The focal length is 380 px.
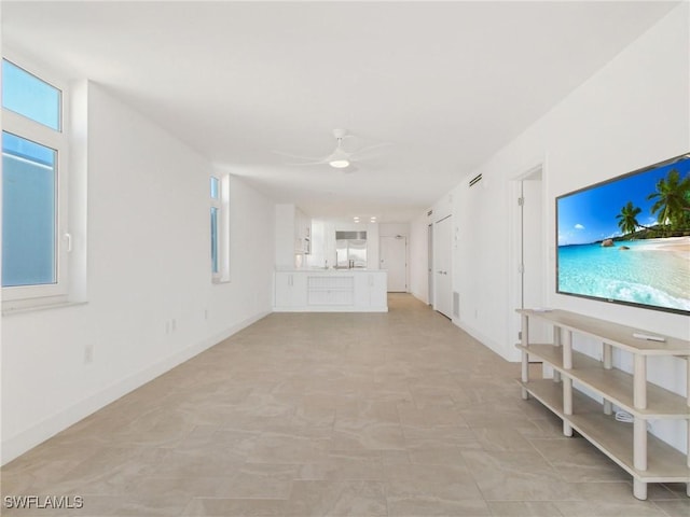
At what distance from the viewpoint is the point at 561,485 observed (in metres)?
1.93

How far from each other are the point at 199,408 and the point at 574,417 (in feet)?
8.57

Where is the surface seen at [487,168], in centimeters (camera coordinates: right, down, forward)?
(190, -120, 507)

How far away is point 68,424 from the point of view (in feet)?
8.52

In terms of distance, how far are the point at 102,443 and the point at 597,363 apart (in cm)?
323

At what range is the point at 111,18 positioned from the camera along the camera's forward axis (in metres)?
2.10

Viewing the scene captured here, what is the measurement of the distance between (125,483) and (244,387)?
153cm

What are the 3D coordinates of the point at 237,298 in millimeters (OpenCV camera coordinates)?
(-1771, 668, 6301)

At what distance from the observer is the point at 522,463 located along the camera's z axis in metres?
2.14

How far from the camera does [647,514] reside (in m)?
1.70

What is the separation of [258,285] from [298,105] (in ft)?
15.9

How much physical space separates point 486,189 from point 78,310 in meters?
4.69

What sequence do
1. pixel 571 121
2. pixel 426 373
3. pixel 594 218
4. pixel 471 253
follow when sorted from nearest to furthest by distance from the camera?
pixel 594 218 → pixel 571 121 → pixel 426 373 → pixel 471 253

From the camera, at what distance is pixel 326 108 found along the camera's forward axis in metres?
3.33

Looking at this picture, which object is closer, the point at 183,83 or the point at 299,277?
the point at 183,83

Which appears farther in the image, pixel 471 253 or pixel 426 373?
pixel 471 253

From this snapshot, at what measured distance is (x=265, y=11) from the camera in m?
2.02

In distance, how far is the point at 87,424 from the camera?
264 centimetres

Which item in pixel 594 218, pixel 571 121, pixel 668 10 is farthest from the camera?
pixel 571 121

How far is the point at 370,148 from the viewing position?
4.38 metres

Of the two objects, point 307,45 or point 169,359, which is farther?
point 169,359

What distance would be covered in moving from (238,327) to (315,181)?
9.04 feet

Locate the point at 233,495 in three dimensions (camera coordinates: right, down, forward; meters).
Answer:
(-0.54, 1.15, 1.85)
